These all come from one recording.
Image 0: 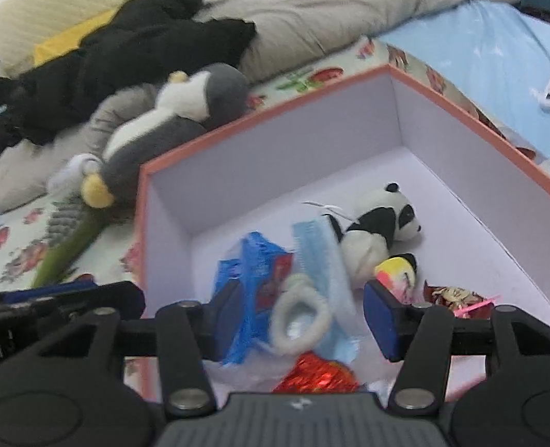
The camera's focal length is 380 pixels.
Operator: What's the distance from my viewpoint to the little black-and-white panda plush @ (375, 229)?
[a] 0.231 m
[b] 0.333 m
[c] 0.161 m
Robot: b
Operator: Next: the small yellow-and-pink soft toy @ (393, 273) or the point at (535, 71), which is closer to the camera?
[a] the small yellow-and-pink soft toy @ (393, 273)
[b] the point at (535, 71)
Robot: a
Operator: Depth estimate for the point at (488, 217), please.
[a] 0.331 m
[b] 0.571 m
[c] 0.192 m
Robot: a
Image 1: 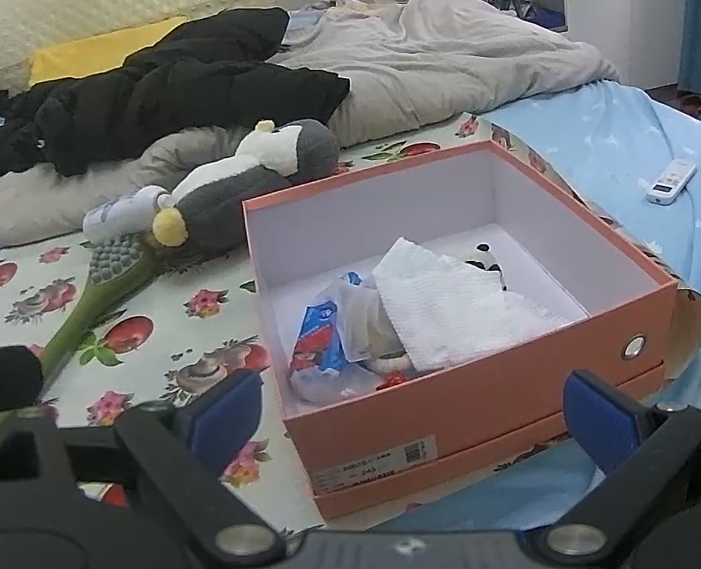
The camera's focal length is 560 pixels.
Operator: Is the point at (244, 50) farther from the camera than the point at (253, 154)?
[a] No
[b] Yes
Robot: b
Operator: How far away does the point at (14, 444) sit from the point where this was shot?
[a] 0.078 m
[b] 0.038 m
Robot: a
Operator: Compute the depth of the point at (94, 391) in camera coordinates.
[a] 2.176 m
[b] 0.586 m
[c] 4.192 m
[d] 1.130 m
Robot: b
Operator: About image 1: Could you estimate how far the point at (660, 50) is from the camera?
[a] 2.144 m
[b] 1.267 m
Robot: a
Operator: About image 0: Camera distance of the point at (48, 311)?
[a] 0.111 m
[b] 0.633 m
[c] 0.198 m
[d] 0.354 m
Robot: a
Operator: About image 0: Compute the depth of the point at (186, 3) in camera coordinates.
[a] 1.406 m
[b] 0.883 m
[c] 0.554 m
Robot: b
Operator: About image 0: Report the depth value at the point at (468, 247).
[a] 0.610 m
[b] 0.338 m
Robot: b
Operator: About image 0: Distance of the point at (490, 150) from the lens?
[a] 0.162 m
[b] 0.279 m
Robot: b
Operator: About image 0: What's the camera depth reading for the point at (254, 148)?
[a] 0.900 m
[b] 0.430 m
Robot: b
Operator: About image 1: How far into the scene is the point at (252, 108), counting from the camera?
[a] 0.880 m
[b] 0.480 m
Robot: a
